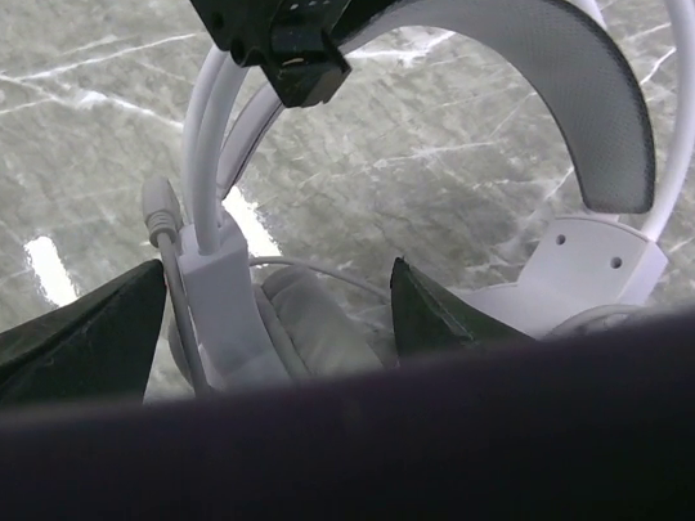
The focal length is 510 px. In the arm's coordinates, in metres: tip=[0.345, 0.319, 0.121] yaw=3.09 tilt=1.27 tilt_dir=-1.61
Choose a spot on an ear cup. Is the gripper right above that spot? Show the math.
Ear cup: pixel (296, 322)
Spot straight below the gripper: (280, 295)
Gap right in the image ≈ 0.006 m
Gap up in the image ≈ -0.010 m
Image right, in the arm's axes = (cos(yaw), sin(yaw)) = (cos(3.09), sin(3.09)) = (-0.999, 0.052)
Image up, in the arm's axes = (-sin(yaw), cos(yaw)) = (-0.052, -0.999)
Move = gap right × image right + gap up × image up = 0.006 × (-0.999, 0.052) + (-0.010) × (-0.052, -0.999) = (-0.005, 0.010) m
Target = tip + move = (0.345, 0.319) + (-0.005, 0.010) = (0.340, 0.329) m
Length of the move = √((-0.005)² + 0.010²) = 0.011 m
Lined up (within 0.02 m)? 0.011 < 0.02, so yes
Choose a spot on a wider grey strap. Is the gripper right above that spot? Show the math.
Wider grey strap: pixel (564, 54)
Spot straight below the gripper: (280, 295)
Gap right in the image ≈ 0.095 m
Gap up in the image ≈ 0.072 m
Image right, in the arm's axes = (cos(yaw), sin(yaw)) = (cos(3.09), sin(3.09)) = (-0.999, 0.052)
Image up, in the arm's axes = (-sin(yaw), cos(yaw)) = (-0.052, -0.999)
Move = gap right × image right + gap up × image up = 0.095 × (-0.999, 0.052) + 0.072 × (-0.052, -0.999) = (-0.099, -0.067) m
Target = tip + move = (0.345, 0.319) + (-0.099, -0.067) = (0.246, 0.252) m
Length of the move = √((-0.099)² + (-0.067)²) = 0.120 m
Lined up (within 0.02 m)? 0.120 ≥ 0.02, so no
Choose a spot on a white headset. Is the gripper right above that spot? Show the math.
White headset: pixel (596, 266)
Spot straight below the gripper: (280, 295)
Gap right in the image ≈ 0.121 m
Gap up in the image ≈ 0.014 m
Image right, in the arm's axes = (cos(yaw), sin(yaw)) = (cos(3.09), sin(3.09)) = (-0.999, 0.052)
Image up, in the arm's axes = (-sin(yaw), cos(yaw)) = (-0.052, -0.999)
Move = gap right × image right + gap up × image up = 0.121 × (-0.999, 0.052) + 0.014 × (-0.052, -0.999) = (-0.122, -0.008) m
Target = tip + move = (0.345, 0.319) + (-0.122, -0.008) = (0.223, 0.311) m
Length of the move = √((-0.122)² + (-0.008)²) = 0.122 m
Lined up (within 0.02 m)? 0.122 ≥ 0.02, so no
